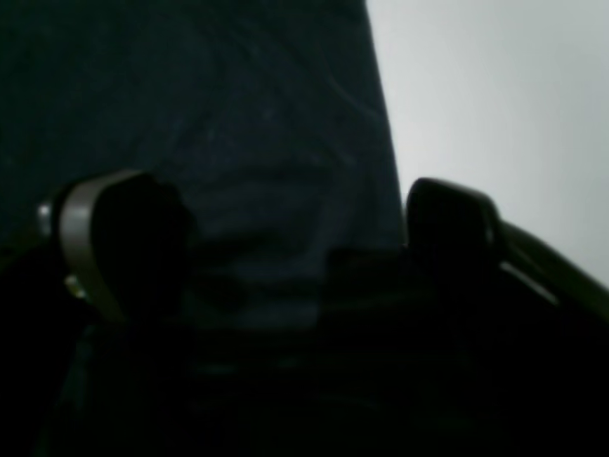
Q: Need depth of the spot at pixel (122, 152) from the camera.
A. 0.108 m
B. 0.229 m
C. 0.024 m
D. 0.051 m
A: A.
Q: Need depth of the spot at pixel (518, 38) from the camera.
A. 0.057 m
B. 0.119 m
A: B.
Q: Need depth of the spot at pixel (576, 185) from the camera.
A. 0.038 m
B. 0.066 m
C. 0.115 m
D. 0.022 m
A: C.
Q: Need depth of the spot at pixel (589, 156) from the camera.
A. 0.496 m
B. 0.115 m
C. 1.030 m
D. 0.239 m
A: B.
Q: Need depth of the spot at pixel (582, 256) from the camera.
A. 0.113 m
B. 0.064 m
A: A.
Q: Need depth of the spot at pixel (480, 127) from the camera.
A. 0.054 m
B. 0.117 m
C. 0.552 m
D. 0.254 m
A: B.
